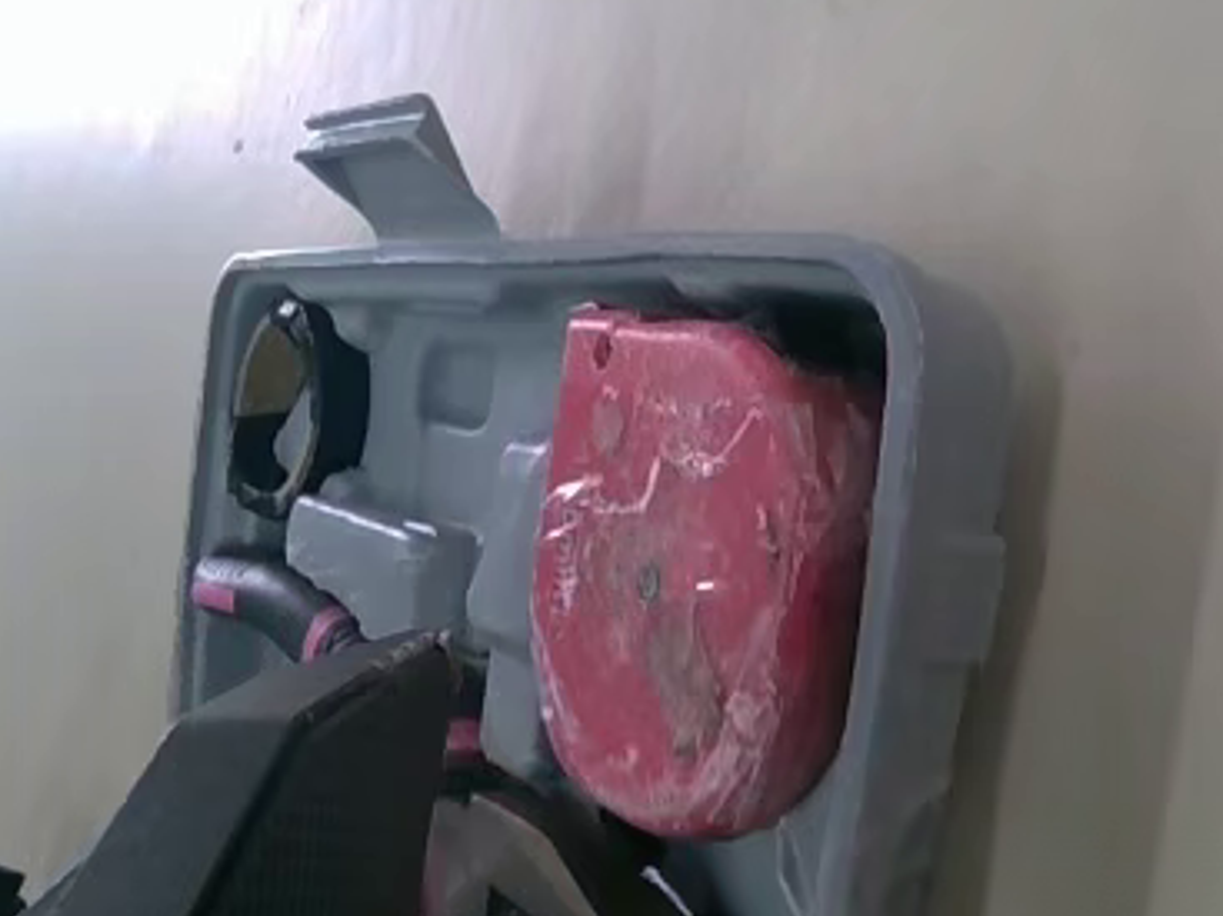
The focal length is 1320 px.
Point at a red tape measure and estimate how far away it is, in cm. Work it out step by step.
Pixel: (704, 574)
Edges: (663, 837), (726, 321)
Size in pixels = √((726 - 663)² + (837 - 321)²) = 520 px
True size ≈ 5.6 cm
Distance from the camera = focal length · true size / size in pixels = 1320 · 5.6 / 520 = 14.2 cm
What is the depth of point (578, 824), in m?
0.17
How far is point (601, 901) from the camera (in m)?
0.16
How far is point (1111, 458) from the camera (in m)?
0.13
